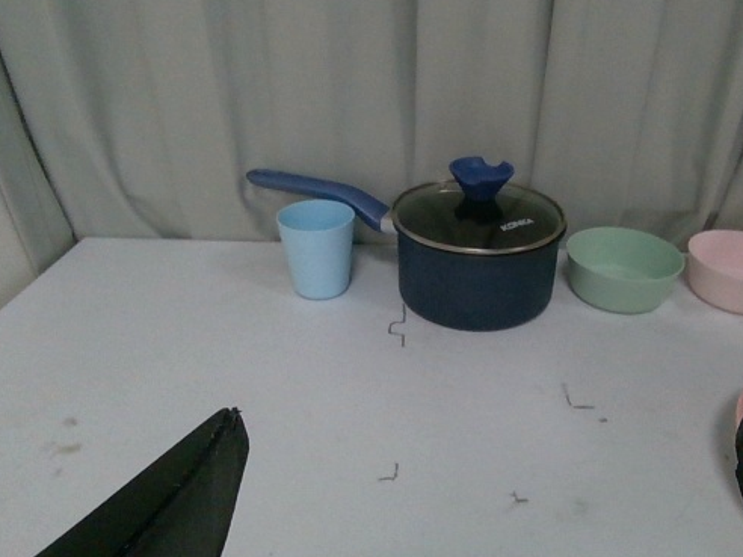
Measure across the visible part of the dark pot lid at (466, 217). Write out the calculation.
Physical size ≈ 16.6 cm
Opposite edges: (391, 214), (565, 223)
Size in the image = √((565 - 391)² + (223 - 214)²) = 174 px
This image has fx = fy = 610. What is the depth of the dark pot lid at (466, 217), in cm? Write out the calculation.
Distance = focal length · physical size / size in the image = 610 · 16.6 / 174 = 58.2 cm
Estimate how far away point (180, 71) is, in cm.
59.1
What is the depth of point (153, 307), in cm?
60.4
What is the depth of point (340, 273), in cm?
62.1
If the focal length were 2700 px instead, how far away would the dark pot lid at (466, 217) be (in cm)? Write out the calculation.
Distance = focal length · physical size / size in the image = 2700 · 16.6 / 174 = 257.6 cm
